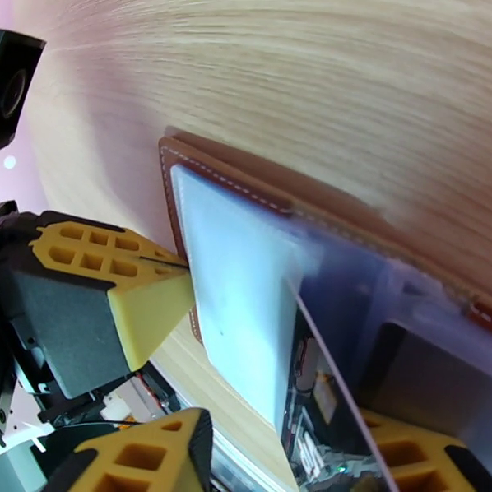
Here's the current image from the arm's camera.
Distance from the claw tips to the thin credit card at (x=331, y=452) is estimated at 21 mm.
